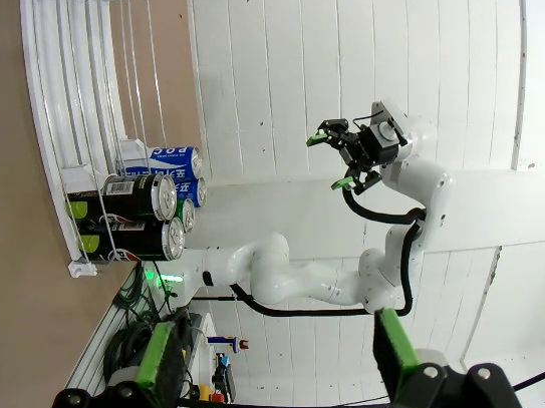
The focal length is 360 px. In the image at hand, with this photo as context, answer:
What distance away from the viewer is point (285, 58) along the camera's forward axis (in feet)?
6.00

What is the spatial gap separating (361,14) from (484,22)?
2.482ft

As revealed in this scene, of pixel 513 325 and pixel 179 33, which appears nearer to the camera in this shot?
pixel 179 33

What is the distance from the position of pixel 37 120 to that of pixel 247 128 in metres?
1.67

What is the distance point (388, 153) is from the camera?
0.65 m

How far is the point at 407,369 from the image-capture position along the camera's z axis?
0.347ft

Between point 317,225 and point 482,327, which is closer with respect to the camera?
point 317,225

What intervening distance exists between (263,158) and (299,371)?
1.80 m

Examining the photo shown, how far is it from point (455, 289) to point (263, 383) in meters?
1.75

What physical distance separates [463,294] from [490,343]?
794 mm

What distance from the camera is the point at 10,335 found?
293mm

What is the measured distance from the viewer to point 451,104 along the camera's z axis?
187.6 cm

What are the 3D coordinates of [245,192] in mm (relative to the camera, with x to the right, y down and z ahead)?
(-159, -65, 2121)

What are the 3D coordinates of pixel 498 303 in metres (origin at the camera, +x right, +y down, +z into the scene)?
(1.828, 0.804, 2.475)

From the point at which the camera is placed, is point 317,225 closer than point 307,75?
No

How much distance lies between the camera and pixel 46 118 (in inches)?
14.57

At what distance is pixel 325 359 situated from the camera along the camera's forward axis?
269.8 cm

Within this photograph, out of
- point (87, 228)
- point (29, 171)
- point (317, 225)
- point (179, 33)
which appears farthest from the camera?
point (317, 225)

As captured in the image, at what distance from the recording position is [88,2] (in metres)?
0.43

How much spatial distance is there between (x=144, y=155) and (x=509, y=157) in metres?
2.25

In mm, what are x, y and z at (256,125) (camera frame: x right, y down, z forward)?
(-90, -433, 1978)

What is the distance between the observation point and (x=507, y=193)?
203.9 cm

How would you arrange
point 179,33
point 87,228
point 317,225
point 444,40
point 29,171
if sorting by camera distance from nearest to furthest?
point 29,171 → point 87,228 → point 179,33 → point 444,40 → point 317,225
